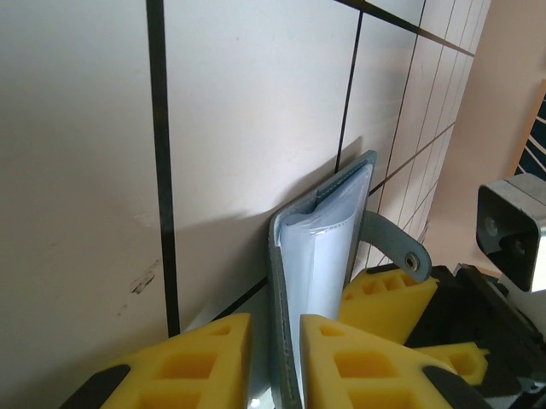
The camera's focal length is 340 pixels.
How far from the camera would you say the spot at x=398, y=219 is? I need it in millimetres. approx. 357 millimeters
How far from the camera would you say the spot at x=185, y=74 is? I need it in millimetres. approx. 70 millimeters
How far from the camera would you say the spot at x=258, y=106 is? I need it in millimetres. approx. 94 millimeters
